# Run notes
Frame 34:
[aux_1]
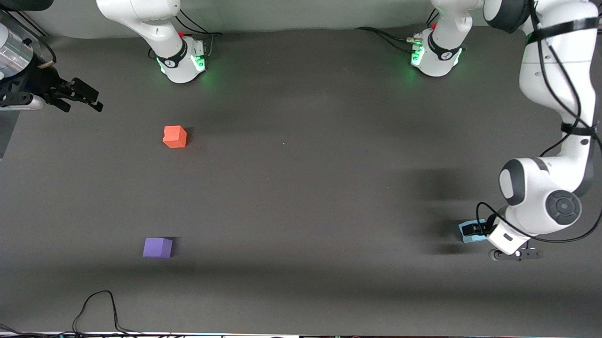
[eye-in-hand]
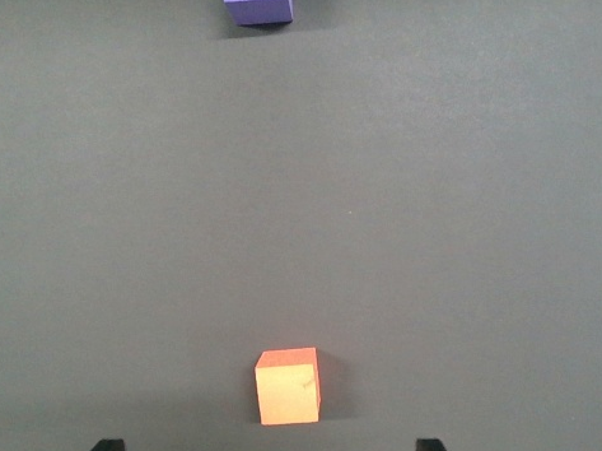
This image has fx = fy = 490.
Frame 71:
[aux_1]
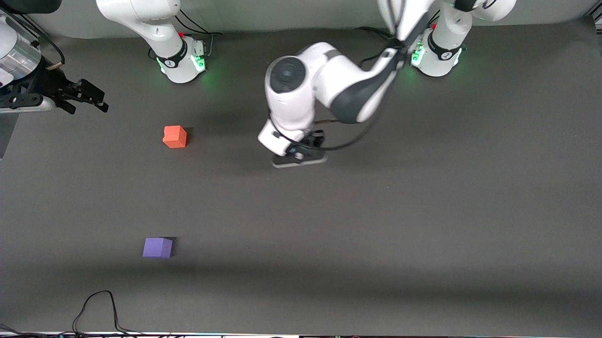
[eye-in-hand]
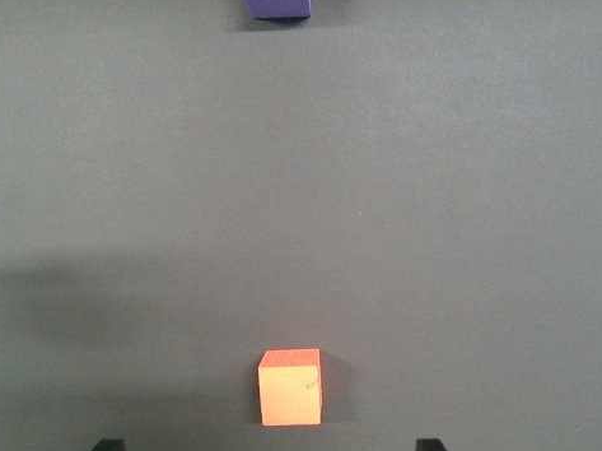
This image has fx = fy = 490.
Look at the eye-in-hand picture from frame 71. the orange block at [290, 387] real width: 2.5 inches
